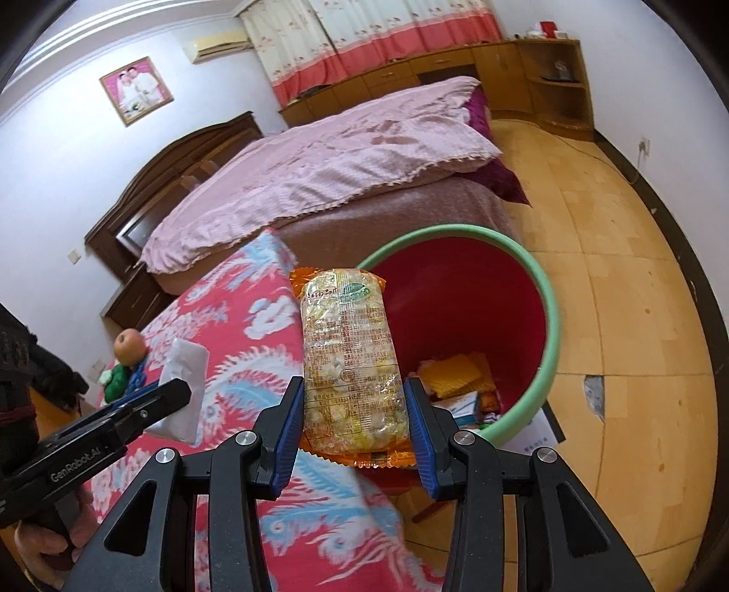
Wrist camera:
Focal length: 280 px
The span of the snack packet at column 351, row 360 from edge to edge is 4.0 cm.
The snack packet at column 351, row 360 has a depth from the camera of 11.4 cm.
